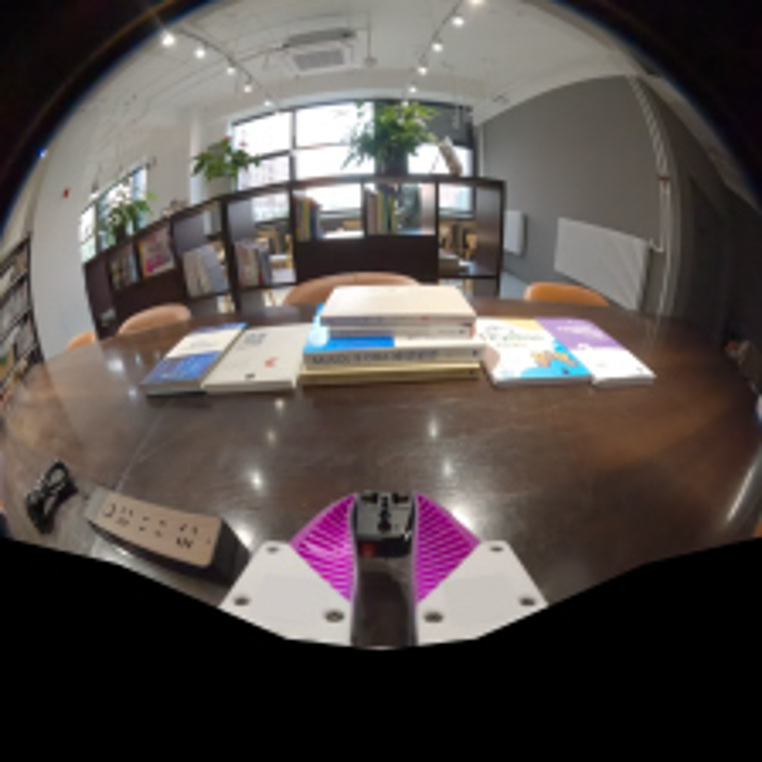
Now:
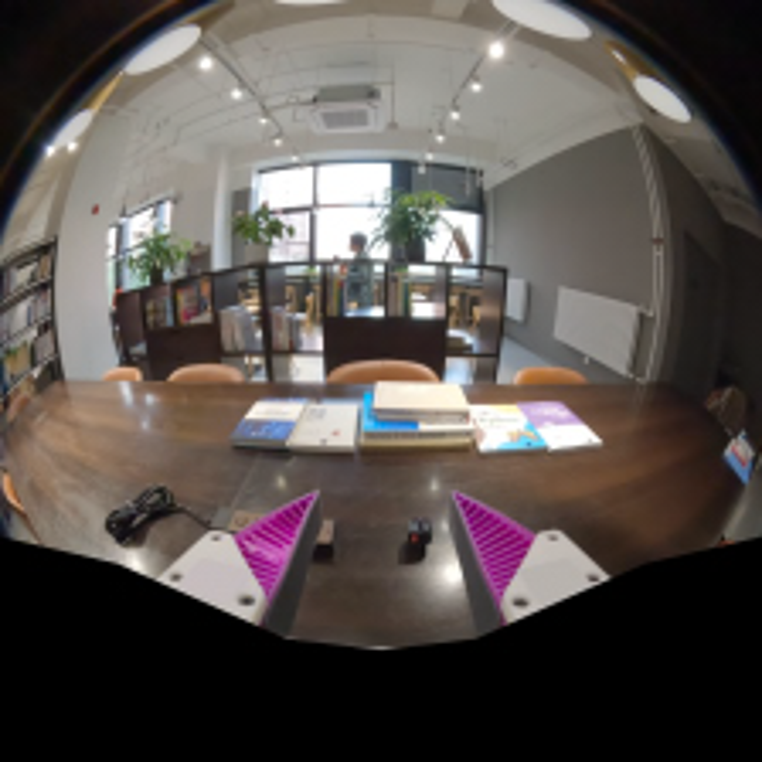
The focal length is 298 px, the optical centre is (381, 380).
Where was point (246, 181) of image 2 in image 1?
[221, 135]
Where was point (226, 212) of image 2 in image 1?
[201, 167]
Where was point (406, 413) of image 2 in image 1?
[374, 322]
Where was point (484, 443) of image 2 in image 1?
[500, 369]
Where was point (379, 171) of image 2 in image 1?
[360, 110]
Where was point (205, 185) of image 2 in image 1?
[179, 145]
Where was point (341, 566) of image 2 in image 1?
hidden
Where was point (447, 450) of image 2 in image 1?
[442, 380]
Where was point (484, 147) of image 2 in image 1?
[472, 85]
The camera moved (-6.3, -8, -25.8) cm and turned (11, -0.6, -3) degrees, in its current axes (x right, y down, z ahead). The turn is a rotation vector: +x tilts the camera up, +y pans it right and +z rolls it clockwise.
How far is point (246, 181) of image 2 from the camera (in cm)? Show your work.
In image 1: (221, 135)
Lens distortion: too large to triangulate
Depth by eye ≈ 508.5 cm
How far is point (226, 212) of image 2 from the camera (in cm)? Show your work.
In image 1: (201, 167)
Lens distortion: too large to triangulate
Depth by eye ≈ 516.2 cm
